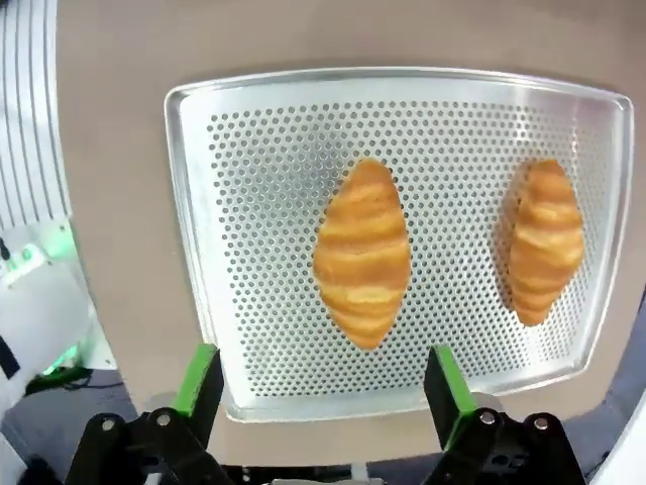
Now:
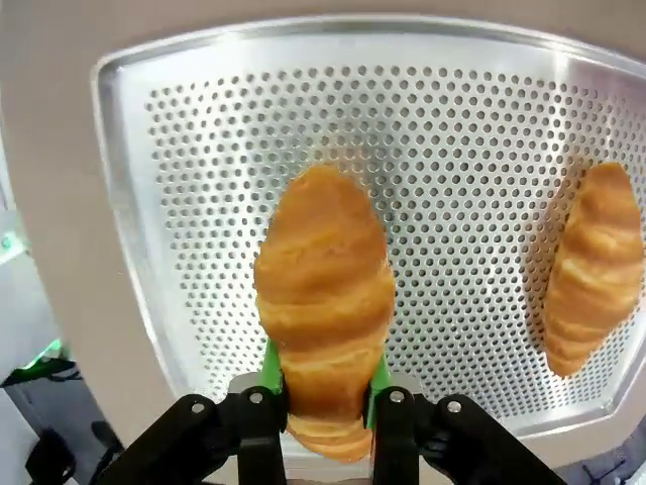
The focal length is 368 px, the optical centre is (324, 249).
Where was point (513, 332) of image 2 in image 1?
[487, 295]
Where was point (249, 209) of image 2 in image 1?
[288, 205]
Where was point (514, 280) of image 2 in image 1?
[483, 251]
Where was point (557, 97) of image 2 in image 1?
[506, 115]
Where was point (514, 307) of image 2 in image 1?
[485, 273]
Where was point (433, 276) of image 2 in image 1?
[423, 250]
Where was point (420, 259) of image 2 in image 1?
[413, 237]
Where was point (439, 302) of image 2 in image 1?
[429, 271]
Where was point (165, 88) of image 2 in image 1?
[223, 114]
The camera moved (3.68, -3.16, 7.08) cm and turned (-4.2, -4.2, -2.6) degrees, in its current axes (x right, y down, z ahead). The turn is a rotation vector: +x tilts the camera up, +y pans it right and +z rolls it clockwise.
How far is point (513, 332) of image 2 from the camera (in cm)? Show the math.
Same point in image 1: (487, 295)
Lens distortion: too large to triangulate
Depth by eye ≈ 22.7 cm
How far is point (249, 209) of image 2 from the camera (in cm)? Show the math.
Same point in image 1: (288, 205)
Lens distortion: small
Corrected for the turn = (288, 205) rotated by (4.2, 4.2, 2.6) degrees = (317, 177)
Disparity in x = 317 - 249 = 68 px
Pixels from centre = 317 - 324 = -7 px
Depth = (focal length × move right - pixels from centre × move ahead) / disparity = (368 × 3.68 - (-7) × 7.08) / 68 = (1354.24 - (-49.56)) / 68 = 1403.8 / 68 = 20.6 cm
